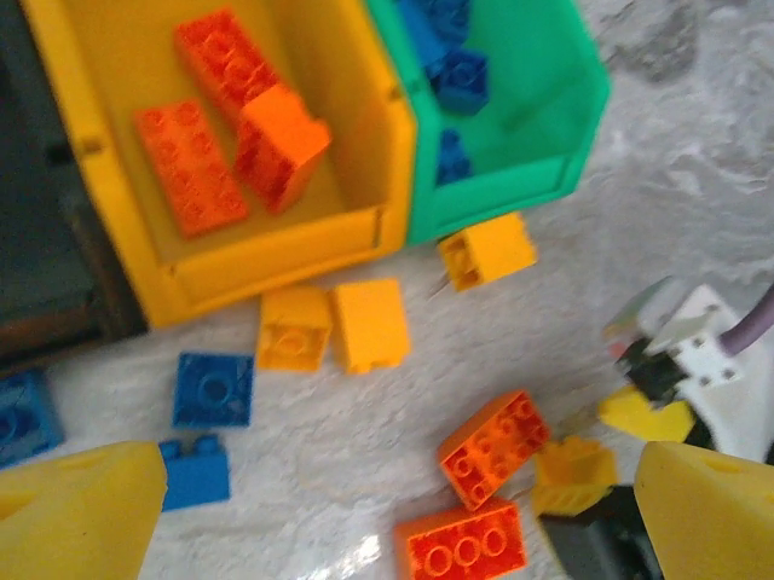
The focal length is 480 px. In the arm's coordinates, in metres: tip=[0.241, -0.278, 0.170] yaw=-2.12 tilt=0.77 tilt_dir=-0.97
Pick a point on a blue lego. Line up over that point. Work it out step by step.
Blue lego: pixel (213, 395)
Where the gripper would land: (283, 430)
Offset right in the picture ≈ -0.033 m
Offset up in the picture ≈ 0.016 m
Picture right, in the arm's axes = (cos(yaw), sin(yaw)) = (cos(-2.12), sin(-2.12)) = (-0.522, -0.853)
Picture up, in the arm's axes = (-sin(yaw), cos(yaw)) = (0.853, -0.522)
Move = offset right × picture right + offset up × picture up = -0.033 × (-0.522, -0.853) + 0.016 × (0.853, -0.522) = (0.031, 0.020) m
New position = tip + move = (0.241, -0.278) + (0.031, 0.020) = (0.272, -0.258) m
Distance to move = √(0.031² + 0.020²) = 0.037 m
Lined up before the move (within 0.02 m)? 0.037 ≥ 0.02, so no
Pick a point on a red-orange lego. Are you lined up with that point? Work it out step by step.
Red-orange lego: pixel (206, 199)
Where the gripper would land: (283, 430)
Offset right in the picture ≈ -0.045 m
Offset up in the picture ≈ 0.106 m
Picture right, in the arm's axes = (cos(yaw), sin(yaw)) = (cos(-2.12), sin(-2.12)) = (-0.522, -0.853)
Picture up, in the arm's axes = (-sin(yaw), cos(yaw)) = (0.853, -0.522)
Move = offset right × picture right + offset up × picture up = -0.045 × (-0.522, -0.853) + 0.106 × (0.853, -0.522) = (0.114, -0.017) m
New position = tip + move = (0.241, -0.278) + (0.114, -0.017) = (0.355, -0.295) m
Distance to move = √(0.114² + (-0.017)²) = 0.115 m
Lined up (within 0.02 m)? 0.115 ≥ 0.02, so no
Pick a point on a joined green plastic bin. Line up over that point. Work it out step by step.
Joined green plastic bin: pixel (527, 141)
Where the gripper would land: (283, 430)
Offset right in the picture ≈ 0.136 m
Offset up in the picture ≈ 0.171 m
Picture right, in the arm's axes = (cos(yaw), sin(yaw)) = (cos(-2.12), sin(-2.12)) = (-0.522, -0.853)
Picture up, in the arm's axes = (-sin(yaw), cos(yaw)) = (0.853, -0.522)
Move = offset right × picture right + offset up × picture up = 0.136 × (-0.522, -0.853) + 0.171 × (0.853, -0.522) = (0.075, -0.205) m
New position = tip + move = (0.241, -0.278) + (0.075, -0.205) = (0.316, -0.483) m
Distance to move = √(0.075² + (-0.205)²) = 0.218 m
Lined up before the move (within 0.02 m)? 0.218 ≥ 0.02, so no
